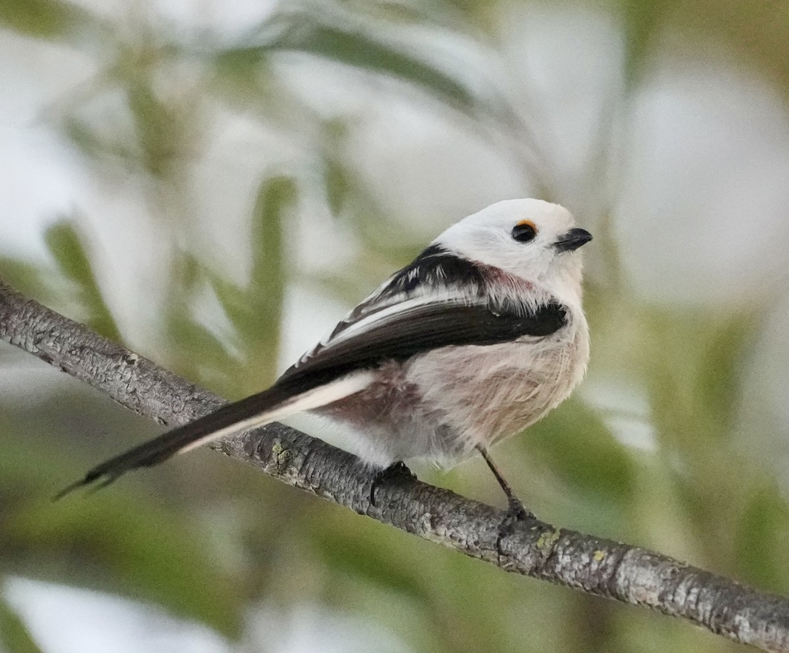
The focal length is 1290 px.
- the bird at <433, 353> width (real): 59 millimetres
